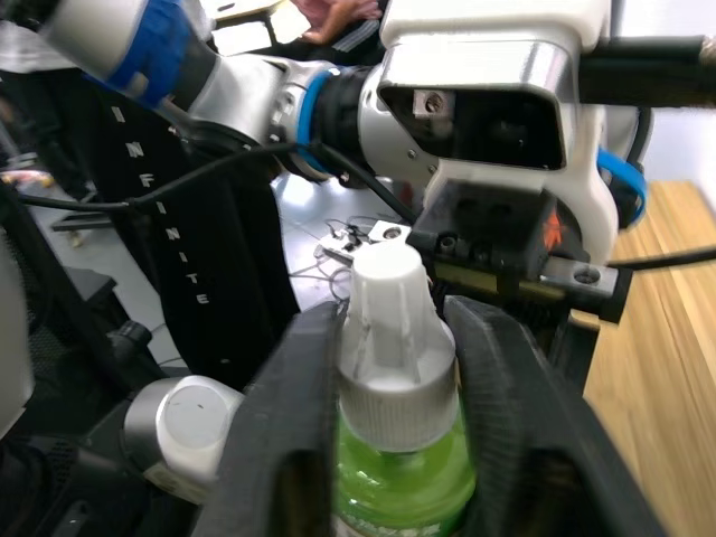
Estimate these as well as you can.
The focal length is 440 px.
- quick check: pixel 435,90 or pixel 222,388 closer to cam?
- That would be pixel 435,90.
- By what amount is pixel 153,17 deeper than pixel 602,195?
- by 84 mm
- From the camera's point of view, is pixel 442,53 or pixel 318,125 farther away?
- Pixel 318,125 is further away.
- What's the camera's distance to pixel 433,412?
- 86 mm, roughly.
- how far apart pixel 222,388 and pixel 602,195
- I get 346 mm.
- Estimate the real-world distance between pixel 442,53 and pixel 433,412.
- Looks like 77 mm.
